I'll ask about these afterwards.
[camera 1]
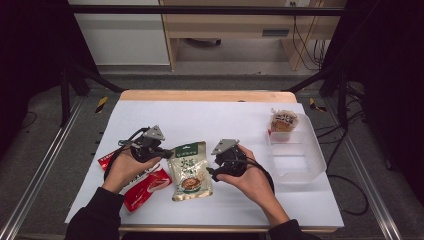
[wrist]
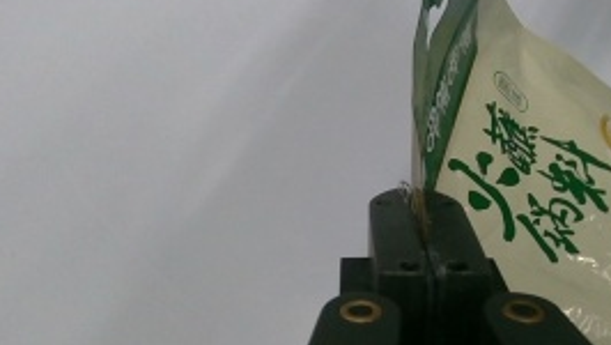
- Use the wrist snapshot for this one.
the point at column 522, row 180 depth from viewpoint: 0.146 m
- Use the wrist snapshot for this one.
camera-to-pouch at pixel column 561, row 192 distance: 0.149 m
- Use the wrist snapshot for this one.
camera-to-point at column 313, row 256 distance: 0.190 m
